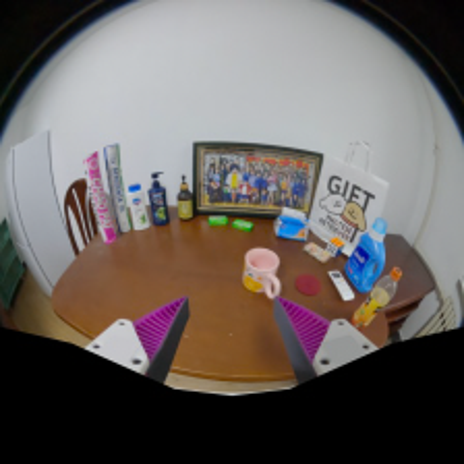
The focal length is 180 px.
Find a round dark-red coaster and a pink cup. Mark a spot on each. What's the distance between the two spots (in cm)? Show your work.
Round dark-red coaster: at (307, 284), depth ≈ 52.8 cm
Pink cup: at (262, 264), depth ≈ 54.9 cm
Gap in the image plane ≈ 16.5 cm
Depth gap = 54.9 - 52.8 = 2.1 cm
Total distance = √(gap in the image plane² + depth gap²) = √(16.5² + 2.1²) = 16.6 cm
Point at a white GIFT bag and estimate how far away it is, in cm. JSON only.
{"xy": [349, 199], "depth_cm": 58.7}
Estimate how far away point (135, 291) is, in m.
0.472
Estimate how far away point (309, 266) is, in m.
0.604
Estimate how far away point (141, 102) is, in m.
0.646
